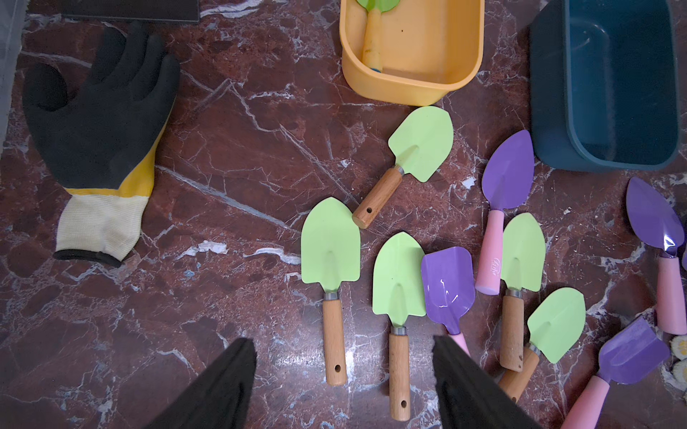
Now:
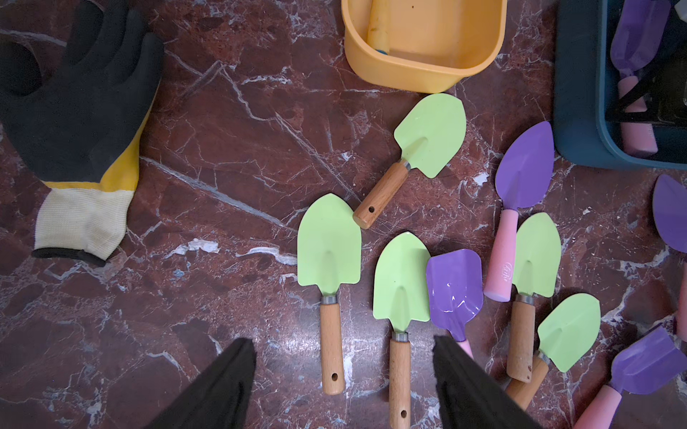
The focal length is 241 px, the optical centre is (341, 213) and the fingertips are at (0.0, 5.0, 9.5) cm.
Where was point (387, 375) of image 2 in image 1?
[387, 369]
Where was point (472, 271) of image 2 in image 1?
[463, 267]
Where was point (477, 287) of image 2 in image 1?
[469, 283]
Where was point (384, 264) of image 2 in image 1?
[381, 263]
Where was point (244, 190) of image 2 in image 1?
[250, 195]
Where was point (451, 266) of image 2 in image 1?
[444, 262]
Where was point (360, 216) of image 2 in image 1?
[358, 217]
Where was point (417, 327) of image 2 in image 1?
[414, 322]
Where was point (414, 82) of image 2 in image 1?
[405, 96]
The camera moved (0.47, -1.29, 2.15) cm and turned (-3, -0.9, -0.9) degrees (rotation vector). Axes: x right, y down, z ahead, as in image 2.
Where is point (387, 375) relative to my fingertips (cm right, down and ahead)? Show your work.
Match in image 1: (387, 369)
Lens distortion: small
Corrected for the turn = (387, 369) rotated by (3, 0.9, 0.9) degrees = (387, 353)
Parallax in y = 353 - 375 = -22 px
Pixels from centre = 353 - 213 = 140 px
Depth = (focal length * move down - pixels from centre * move ahead) / parallax = (241 * (-1.29) - 140 * 2.15) / (-22) = (-310.89 - 301) / (-22) = -611.89 / (-22) = 27.8 cm
Right of the camera ≈ 5.3 cm
Down from the camera ≈ 17.6 cm
From the fingertips = (right, down, depth) - fingertips = (5.3, 17.6, 27.8) - (0.0, 5.0, 9.5) = (5.3, 12.6, 18.3) cm
Between the fingers? no
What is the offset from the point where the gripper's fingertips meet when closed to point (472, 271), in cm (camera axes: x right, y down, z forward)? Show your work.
Match in image 1: (463, 267)
Lens distortion: small
Corrected for the turn = (463, 267) rotated by (3, 0.9, 0.9) degrees = (466, 256)
Parallax in y = 256 - 271 = -15 px
Pixels from centre = 256 - 213 = 43 px
Depth = (focal length * move down - pixels from centre * move ahead) / parallax = (241 * (-1.29) - 43 * 2.15) / (-15) = (-310.89 - 92.45) / (-15) = -403.34 / (-15) = 26.9 cm
Right of the camera ≈ 14.6 cm
Down from the camera ≈ 6.1 cm
From the fingertips = (right, down, depth) - fingertips = (14.6, 6.1, 26.9) - (0.0, 5.0, 9.5) = (14.6, 1.1, 17.4) cm
Between the fingers? no
